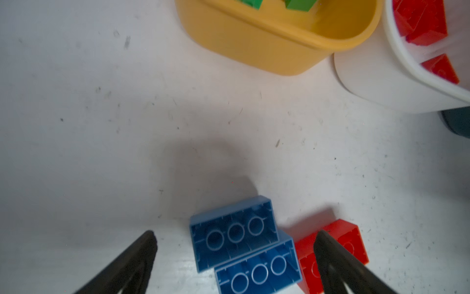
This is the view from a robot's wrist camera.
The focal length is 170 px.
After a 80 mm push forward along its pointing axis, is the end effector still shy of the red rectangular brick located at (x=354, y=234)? no
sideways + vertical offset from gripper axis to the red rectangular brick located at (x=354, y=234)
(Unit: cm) right 10.8, then down 4.5
